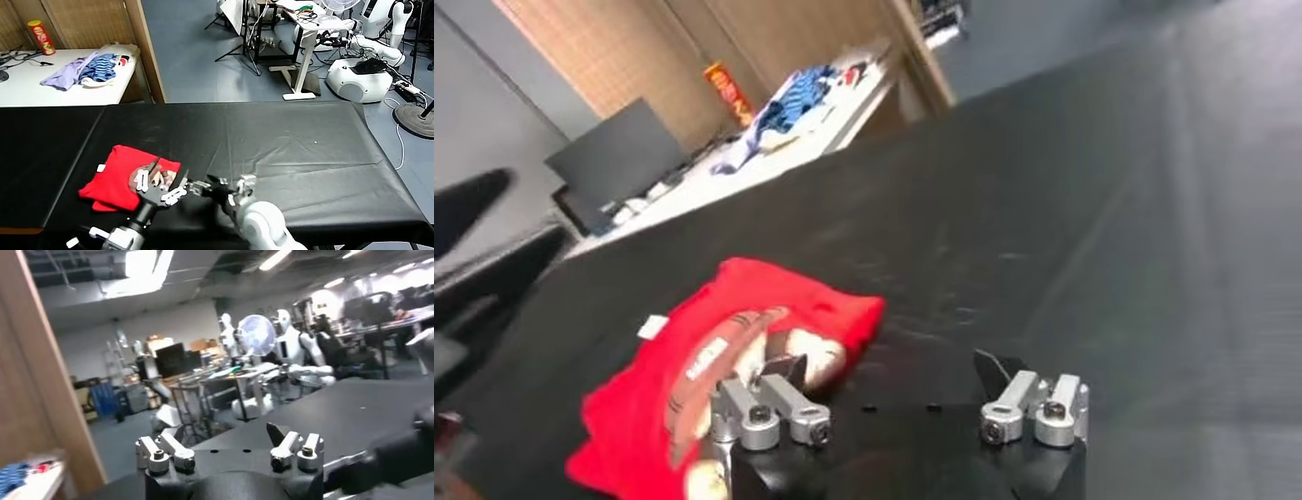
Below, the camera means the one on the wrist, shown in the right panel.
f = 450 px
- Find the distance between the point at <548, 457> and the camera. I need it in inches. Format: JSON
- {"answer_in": 16.1}
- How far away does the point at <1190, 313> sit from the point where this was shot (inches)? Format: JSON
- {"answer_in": 9.2}
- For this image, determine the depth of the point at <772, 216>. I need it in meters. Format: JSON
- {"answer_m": 0.647}
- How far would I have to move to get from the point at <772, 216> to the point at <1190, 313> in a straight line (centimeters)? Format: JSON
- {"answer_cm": 52.5}
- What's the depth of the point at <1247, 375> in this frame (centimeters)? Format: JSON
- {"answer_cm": 19.8}
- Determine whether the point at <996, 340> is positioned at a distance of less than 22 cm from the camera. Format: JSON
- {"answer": false}
